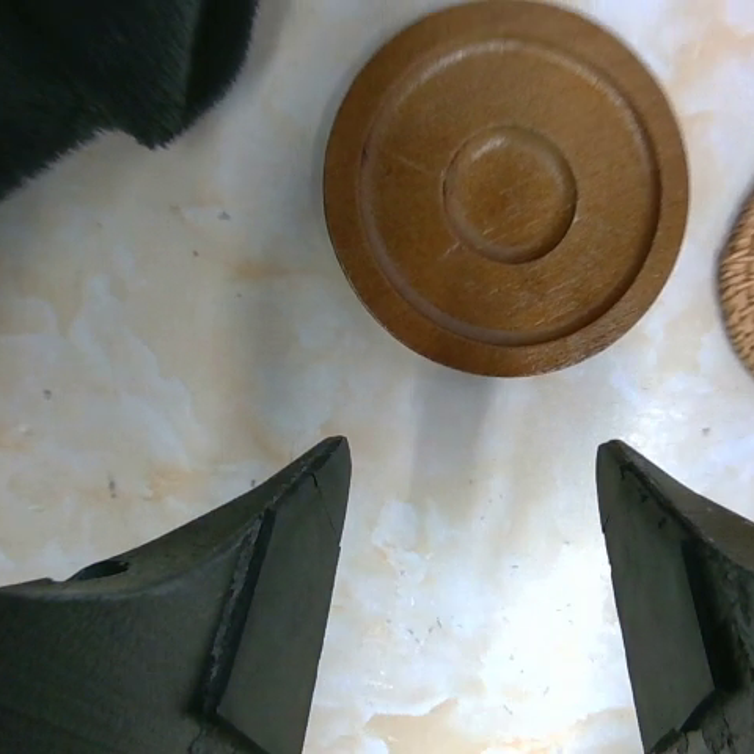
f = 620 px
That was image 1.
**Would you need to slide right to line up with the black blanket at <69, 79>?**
no

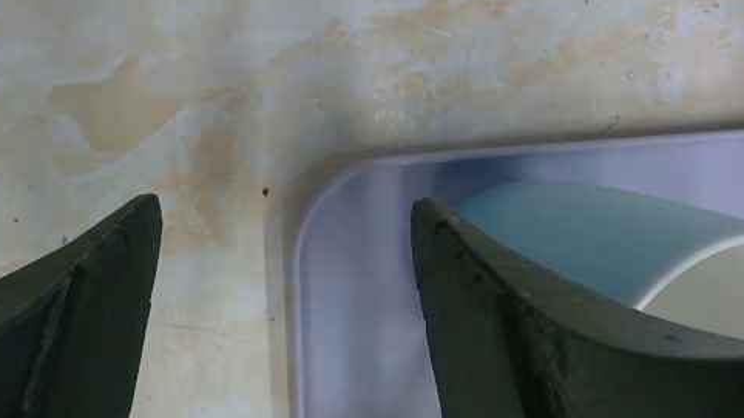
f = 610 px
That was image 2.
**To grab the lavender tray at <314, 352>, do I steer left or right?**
right

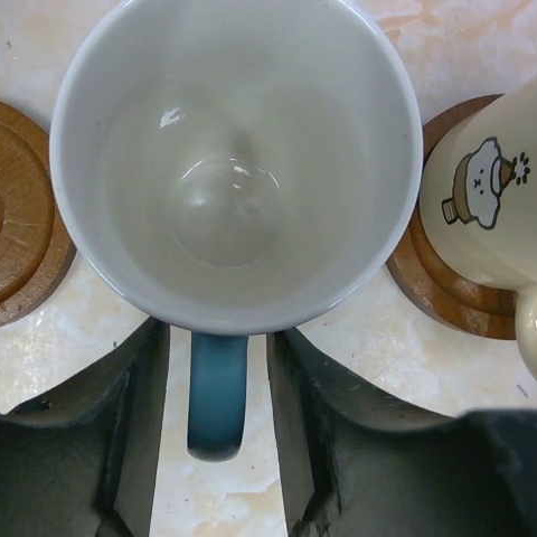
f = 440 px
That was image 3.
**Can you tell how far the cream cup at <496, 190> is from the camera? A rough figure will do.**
about 14 cm

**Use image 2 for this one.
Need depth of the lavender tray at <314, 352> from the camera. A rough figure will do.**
about 22 cm

